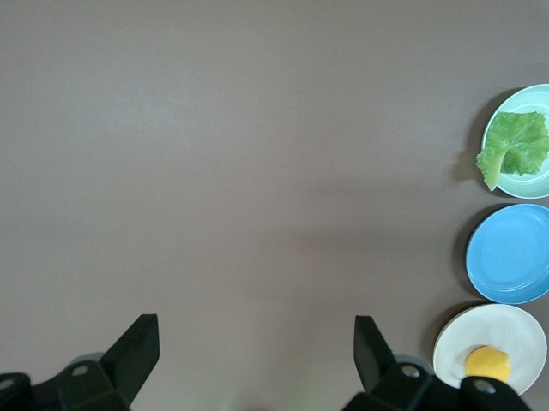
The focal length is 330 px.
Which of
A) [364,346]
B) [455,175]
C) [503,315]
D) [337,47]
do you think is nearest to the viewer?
[364,346]

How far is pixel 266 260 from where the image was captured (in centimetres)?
63.4

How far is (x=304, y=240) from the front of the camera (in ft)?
2.061

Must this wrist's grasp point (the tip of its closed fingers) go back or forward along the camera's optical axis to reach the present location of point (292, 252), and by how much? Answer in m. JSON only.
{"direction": "forward", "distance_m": 0.468}

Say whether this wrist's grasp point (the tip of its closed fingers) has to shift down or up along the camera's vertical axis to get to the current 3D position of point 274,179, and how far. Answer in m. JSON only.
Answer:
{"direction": "up", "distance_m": 0.116}

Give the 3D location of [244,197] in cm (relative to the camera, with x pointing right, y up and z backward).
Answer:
(-5.9, 2.2, -61.1)

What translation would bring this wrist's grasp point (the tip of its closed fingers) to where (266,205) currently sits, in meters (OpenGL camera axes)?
(-0.010, 0.068, -0.450)

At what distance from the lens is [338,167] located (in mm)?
604

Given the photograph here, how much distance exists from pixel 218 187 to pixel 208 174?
0.030m

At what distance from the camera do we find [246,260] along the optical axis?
633 mm

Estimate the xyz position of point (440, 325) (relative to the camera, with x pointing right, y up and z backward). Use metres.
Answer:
(0.331, -0.237, -0.670)

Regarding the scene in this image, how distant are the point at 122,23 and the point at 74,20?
0.079 metres

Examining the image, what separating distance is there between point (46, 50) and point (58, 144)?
15.6 cm

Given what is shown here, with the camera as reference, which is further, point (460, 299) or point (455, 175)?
point (460, 299)

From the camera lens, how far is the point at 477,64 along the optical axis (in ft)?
1.896

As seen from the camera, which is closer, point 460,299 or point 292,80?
point 292,80

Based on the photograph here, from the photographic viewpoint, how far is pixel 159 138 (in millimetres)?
587

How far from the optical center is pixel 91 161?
592 millimetres

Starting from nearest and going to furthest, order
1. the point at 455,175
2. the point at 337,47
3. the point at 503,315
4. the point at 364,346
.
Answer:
the point at 364,346 < the point at 337,47 < the point at 455,175 < the point at 503,315

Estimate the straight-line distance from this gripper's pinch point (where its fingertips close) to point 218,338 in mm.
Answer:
547

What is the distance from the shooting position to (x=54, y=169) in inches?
23.36

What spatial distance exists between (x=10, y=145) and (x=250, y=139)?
1.391 feet

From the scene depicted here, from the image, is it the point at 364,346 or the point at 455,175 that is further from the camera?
the point at 455,175

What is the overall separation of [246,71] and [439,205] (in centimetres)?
42.9

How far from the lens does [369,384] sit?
0.409ft

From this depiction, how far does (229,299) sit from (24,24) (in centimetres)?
59.1

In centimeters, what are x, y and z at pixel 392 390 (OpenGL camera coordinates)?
(3.3, -5.3, -9.6)
